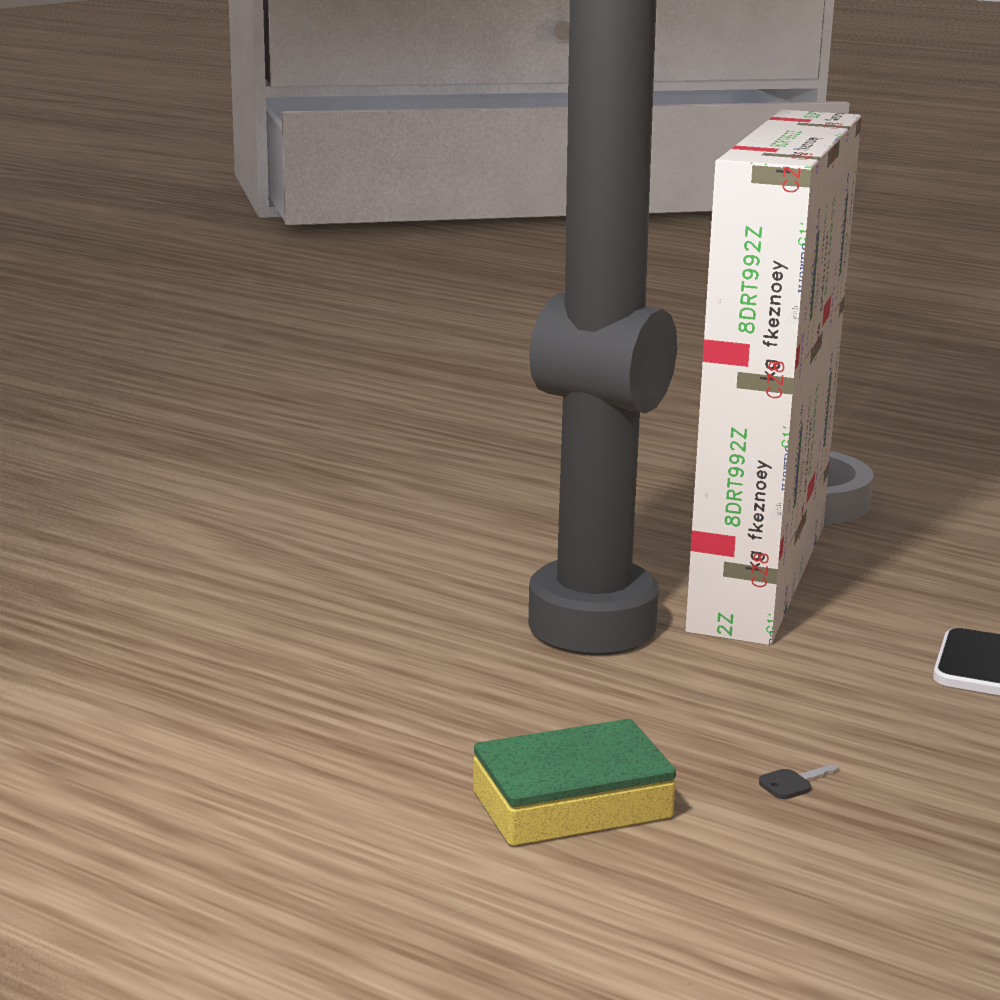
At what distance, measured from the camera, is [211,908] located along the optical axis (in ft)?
2.614

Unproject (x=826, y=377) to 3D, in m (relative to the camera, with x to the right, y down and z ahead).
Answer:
(0.216, -0.081, 1.150)

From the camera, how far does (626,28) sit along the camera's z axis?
3.033 feet

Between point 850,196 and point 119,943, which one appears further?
point 850,196

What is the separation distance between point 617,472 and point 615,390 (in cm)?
5.7

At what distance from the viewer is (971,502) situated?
4.274 ft

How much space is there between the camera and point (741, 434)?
3.364 ft

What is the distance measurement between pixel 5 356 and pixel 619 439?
80.0cm

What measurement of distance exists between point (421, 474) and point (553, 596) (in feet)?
1.033

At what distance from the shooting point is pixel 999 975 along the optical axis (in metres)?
0.761

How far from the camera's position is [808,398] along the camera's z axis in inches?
42.42

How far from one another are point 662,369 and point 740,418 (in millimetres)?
55

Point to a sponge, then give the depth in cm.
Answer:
(573, 781), 85.3 cm

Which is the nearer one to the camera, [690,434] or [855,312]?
[690,434]

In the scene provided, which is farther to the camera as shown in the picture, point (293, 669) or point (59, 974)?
point (293, 669)

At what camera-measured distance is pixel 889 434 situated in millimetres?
1447

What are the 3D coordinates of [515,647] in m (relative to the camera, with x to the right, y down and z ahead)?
(0.009, 0.090, 1.057)

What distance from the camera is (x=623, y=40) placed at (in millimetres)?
926
